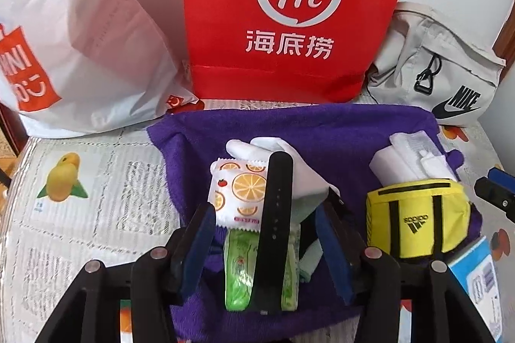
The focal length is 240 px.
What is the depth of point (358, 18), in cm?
21.0
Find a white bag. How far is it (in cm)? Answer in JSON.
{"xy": [83, 62], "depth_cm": 13.9}
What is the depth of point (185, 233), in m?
0.087
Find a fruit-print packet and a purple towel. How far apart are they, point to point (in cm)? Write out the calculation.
Fruit-print packet: pixel (236, 195), depth ~ 17.4 cm
Purple towel: pixel (338, 140), depth ~ 27.7 cm
Gap in the image plane ~ 12.0 cm
Depth gap = 27.7 - 17.4 = 10.3 cm
Total distance = sqrt(gap in the image plane**2 + depth gap**2) = sqrt(12.0**2 + 10.3**2) = 15.8 cm
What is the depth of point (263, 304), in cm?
13.8
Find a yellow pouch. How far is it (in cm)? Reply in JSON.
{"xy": [414, 219], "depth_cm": 19.0}
